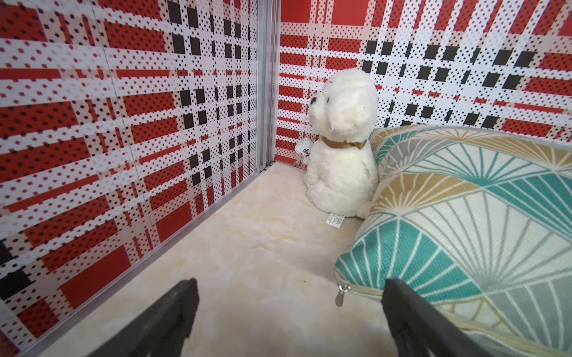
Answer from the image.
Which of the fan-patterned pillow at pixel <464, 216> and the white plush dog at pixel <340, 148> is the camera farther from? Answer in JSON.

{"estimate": "white plush dog"}

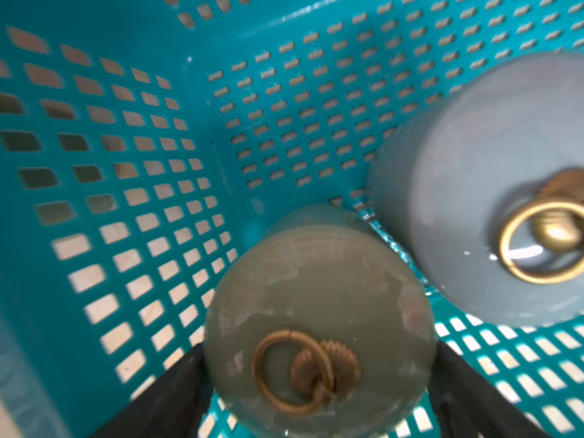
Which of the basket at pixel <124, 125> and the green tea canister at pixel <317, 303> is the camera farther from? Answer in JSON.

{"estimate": "basket"}

